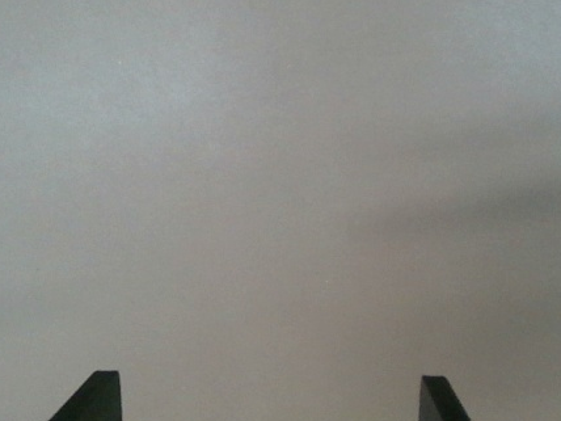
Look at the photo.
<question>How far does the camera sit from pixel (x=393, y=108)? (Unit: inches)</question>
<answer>22.6 inches.</answer>
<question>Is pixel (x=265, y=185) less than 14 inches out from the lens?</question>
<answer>No.</answer>
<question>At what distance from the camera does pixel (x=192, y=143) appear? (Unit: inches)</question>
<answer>It's 23.3 inches away.</answer>
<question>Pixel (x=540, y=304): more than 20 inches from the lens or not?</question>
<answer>Yes.</answer>
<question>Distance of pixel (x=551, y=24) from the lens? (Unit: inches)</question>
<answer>It's about 21.6 inches away.</answer>
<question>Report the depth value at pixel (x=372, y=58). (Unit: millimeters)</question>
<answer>565 millimeters, roughly.</answer>
